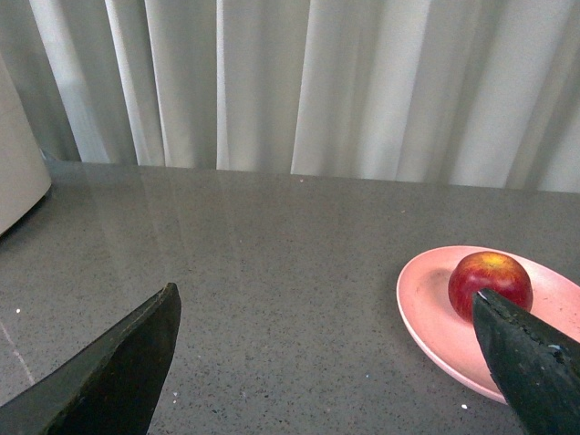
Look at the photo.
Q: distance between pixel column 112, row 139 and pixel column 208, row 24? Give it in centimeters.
~32 centimeters
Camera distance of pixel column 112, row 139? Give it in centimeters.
~77 centimeters
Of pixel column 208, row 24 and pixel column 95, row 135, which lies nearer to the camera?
pixel column 208, row 24
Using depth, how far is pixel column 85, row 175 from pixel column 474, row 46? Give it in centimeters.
~77 centimeters
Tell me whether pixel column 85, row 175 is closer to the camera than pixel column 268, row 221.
no
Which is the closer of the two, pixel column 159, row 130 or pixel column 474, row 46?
pixel column 474, row 46
